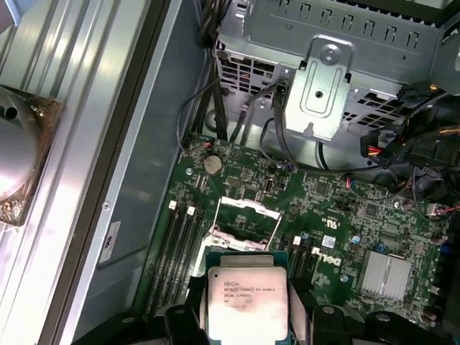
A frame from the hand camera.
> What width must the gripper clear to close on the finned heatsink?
4.8 centimetres
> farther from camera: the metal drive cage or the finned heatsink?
the finned heatsink
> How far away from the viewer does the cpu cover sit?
31.3 centimetres
